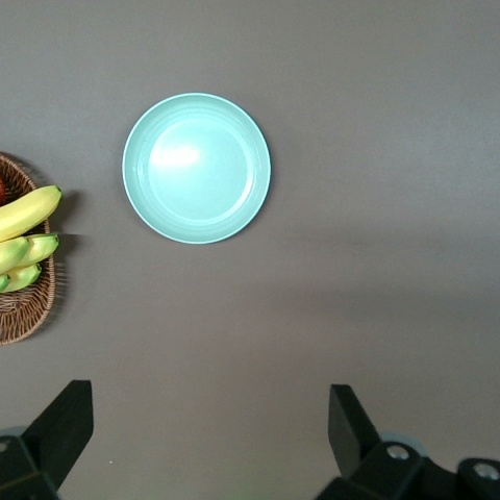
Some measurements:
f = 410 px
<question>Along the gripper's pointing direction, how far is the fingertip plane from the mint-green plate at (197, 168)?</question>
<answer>Approx. 16.1in.</answer>
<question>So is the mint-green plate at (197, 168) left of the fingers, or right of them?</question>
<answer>The answer is left.</answer>
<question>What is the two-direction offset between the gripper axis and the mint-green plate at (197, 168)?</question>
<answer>It's 1.8in left and 5.8in up.</answer>
